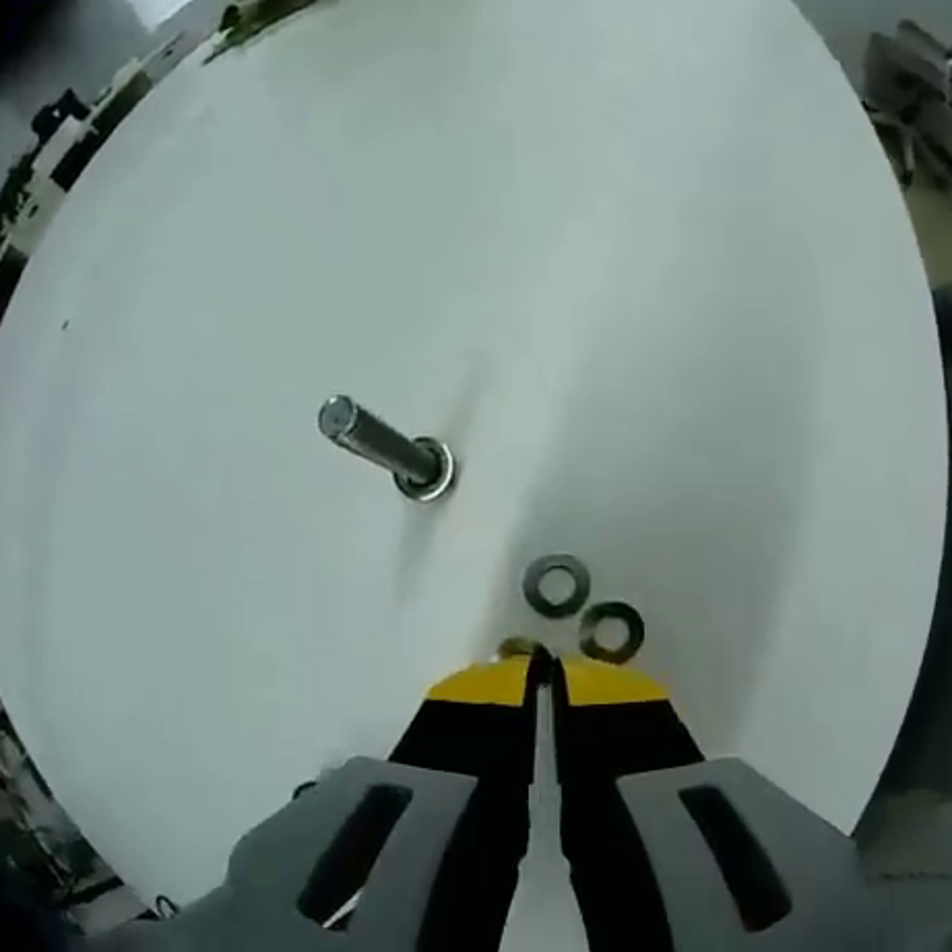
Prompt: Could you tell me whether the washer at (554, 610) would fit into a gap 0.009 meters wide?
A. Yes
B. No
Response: B

